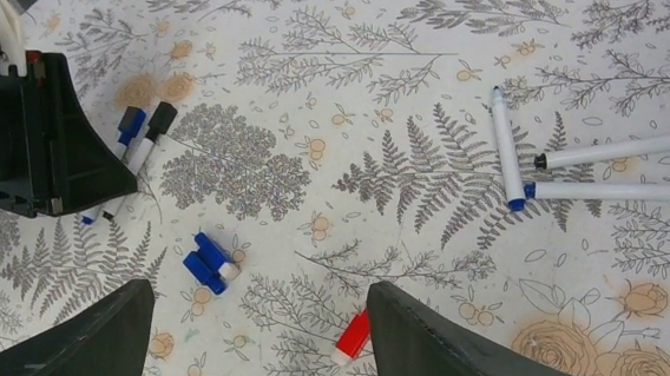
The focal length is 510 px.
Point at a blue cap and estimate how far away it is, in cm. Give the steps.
Position in the image: (133, 118)
Endpoints: (120, 143), (139, 108)
Span in the image = sqrt((139 - 120)^2 + (143 - 108)^2) = 40 px
Physical span: about 3.2 cm
Depth = focal length * physical span / span in the image = 510 * 3.2 / 40 = 40.8 cm
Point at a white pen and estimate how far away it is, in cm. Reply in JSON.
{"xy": [605, 151], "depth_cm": 28.9}
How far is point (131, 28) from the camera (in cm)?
47.2
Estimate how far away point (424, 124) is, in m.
0.34
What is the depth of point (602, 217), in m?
0.28
